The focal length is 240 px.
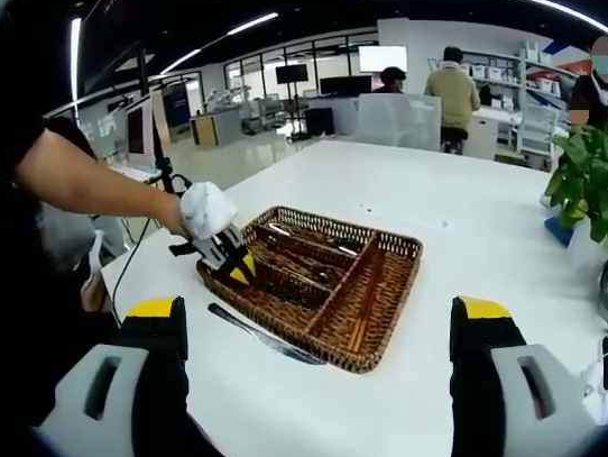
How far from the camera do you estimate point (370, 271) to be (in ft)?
1.377

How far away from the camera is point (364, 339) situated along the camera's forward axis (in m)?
0.308

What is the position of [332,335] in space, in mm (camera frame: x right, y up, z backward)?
(40, -158, -324)

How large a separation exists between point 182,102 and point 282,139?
10.561 ft

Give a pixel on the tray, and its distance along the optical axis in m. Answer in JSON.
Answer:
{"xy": [392, 246], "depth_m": 0.440}

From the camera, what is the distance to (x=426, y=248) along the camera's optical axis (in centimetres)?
44.8

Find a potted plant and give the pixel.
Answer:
(604, 180)

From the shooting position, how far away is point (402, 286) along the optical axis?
1.234 feet

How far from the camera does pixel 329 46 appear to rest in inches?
183.72

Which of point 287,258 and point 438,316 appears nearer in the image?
point 438,316

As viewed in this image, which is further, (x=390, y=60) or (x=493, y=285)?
(x=390, y=60)

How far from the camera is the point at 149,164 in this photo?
2.025 feet

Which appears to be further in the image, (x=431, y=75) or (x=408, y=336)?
(x=431, y=75)

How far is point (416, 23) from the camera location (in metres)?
3.330

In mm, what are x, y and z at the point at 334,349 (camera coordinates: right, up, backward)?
(36, -149, -262)

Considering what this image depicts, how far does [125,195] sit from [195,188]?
0.143m

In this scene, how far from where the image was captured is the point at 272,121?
5114 millimetres

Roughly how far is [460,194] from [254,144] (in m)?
4.499

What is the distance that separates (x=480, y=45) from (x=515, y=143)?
10.554 feet
